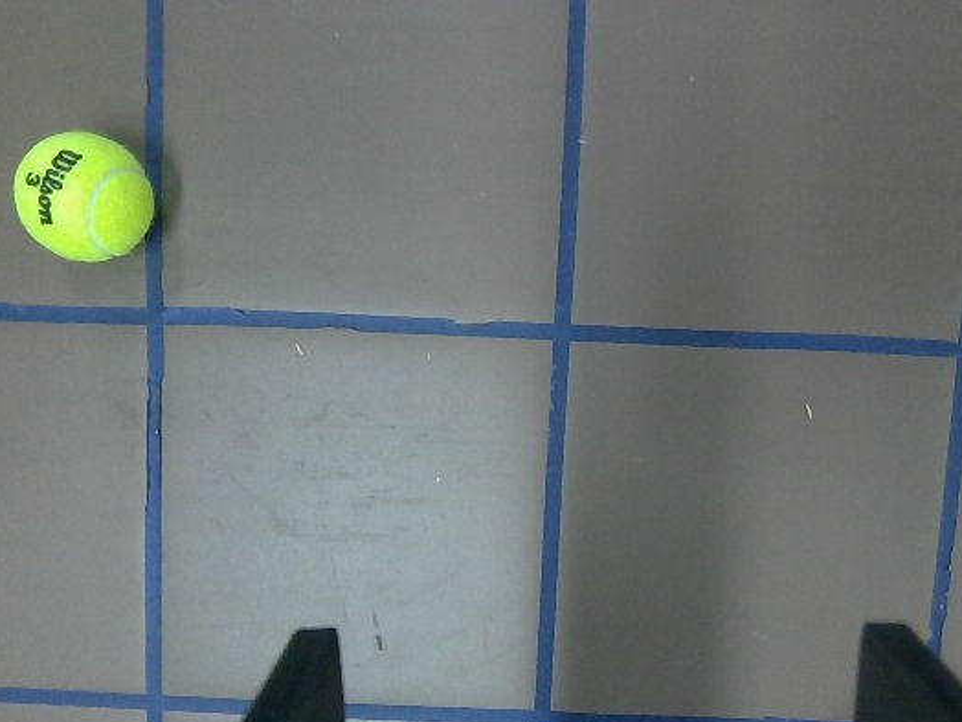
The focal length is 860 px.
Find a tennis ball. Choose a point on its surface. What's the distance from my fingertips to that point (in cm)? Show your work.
Where the fingertips would meet: pixel (598, 646), depth: about 15.9 cm
Tennis ball: pixel (83, 191), depth: about 43.9 cm
Ahead = object depth - fingertip depth = 43.9 - 15.9 = 28.0 cm
Right of the fingertips: about -24.4 cm
Down from the fingertips: about -16.5 cm
Distance = sqrt(ahead^2 + right^2 + down^2) = sqrt(28.0^2 + (-24.4)^2 + (-16.5)^2) = 40.6 cm
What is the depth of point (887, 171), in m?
0.497
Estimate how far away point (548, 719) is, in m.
0.530
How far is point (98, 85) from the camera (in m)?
0.487
